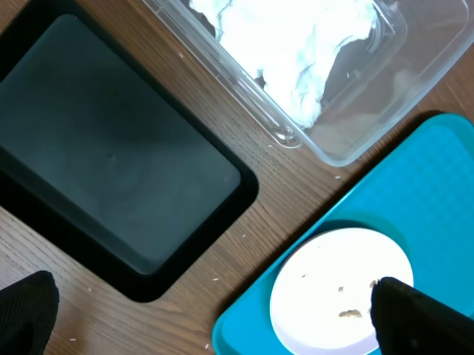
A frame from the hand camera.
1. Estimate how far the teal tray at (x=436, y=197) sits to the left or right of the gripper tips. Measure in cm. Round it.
I'd say 28 cm to the right.
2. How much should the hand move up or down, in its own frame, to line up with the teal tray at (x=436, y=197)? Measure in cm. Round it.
Move the gripper 14 cm down.
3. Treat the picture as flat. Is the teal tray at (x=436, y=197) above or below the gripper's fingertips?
In the picture, the teal tray at (x=436, y=197) is above the gripper's fingertips.
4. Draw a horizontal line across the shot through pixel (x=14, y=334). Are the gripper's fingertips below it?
No.
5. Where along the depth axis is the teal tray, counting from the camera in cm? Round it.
The camera is 42 cm from the teal tray.
